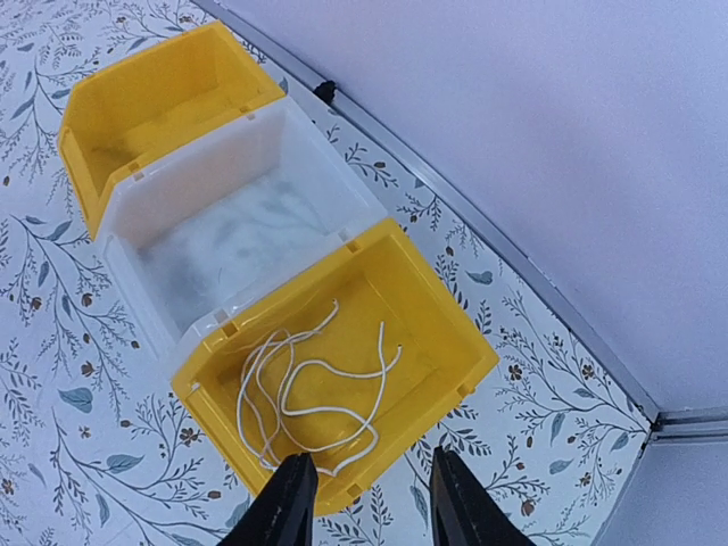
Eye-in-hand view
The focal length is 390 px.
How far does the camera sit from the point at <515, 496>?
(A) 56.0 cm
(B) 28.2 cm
(B) 28.2 cm
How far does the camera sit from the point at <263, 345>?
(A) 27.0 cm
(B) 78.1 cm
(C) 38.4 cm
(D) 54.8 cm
(A) 27.0 cm
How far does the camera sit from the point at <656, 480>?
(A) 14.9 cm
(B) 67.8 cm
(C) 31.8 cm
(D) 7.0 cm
(C) 31.8 cm
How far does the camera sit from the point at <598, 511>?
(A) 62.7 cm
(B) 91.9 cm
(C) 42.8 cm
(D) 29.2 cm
(D) 29.2 cm
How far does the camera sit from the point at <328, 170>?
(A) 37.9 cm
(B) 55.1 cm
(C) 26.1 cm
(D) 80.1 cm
(C) 26.1 cm
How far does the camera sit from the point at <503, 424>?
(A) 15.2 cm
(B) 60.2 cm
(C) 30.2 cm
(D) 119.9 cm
(C) 30.2 cm
